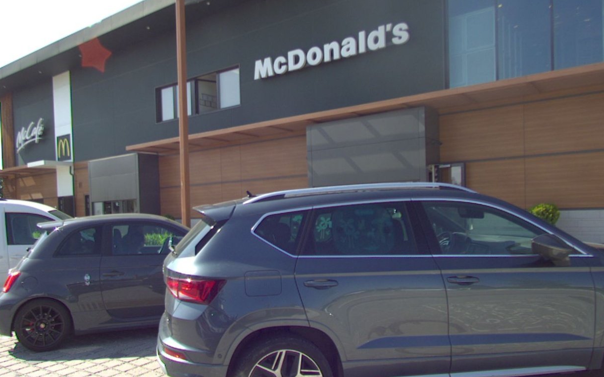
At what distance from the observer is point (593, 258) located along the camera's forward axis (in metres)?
3.62

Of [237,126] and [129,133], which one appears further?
[129,133]

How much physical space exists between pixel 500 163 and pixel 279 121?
6174 millimetres

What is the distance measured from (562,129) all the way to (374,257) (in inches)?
446

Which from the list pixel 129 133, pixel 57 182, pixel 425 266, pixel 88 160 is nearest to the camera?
pixel 425 266

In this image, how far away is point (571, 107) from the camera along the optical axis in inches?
505

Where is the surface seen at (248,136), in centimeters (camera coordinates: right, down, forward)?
(-190, -178, 1734)

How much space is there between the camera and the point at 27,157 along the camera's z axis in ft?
87.7

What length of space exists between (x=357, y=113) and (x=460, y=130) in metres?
2.77

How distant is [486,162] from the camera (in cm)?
1377

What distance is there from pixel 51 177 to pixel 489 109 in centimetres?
2169

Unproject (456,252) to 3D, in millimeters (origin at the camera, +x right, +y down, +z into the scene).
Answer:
(1016, 424, 3449)

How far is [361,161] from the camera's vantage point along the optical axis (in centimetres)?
1442

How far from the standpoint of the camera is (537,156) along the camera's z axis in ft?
43.1

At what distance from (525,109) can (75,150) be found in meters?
20.0

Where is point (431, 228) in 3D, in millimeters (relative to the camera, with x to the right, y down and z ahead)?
(862, 267, 3483)

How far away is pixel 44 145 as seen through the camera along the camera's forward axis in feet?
84.1

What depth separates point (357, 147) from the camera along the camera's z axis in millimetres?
14434

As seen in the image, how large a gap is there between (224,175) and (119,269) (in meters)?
13.4

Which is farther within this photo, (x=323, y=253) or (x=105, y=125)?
(x=105, y=125)

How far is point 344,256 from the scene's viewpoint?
3.24 metres

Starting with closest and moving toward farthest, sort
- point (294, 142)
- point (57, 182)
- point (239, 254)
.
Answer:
point (239, 254), point (294, 142), point (57, 182)
